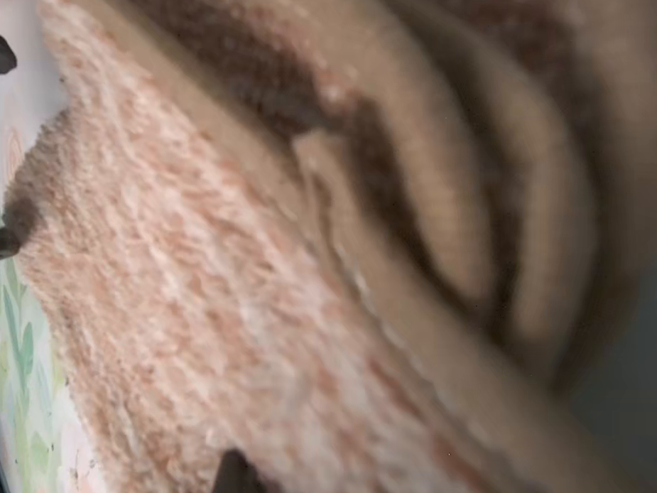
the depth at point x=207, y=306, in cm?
8.1 cm
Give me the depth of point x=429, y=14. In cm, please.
5.9 cm
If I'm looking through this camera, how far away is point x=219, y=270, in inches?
3.0 in
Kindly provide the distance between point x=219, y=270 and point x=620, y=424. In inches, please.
2.0 in
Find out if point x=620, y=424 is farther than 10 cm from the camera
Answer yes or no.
no
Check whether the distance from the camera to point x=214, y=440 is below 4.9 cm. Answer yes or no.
no
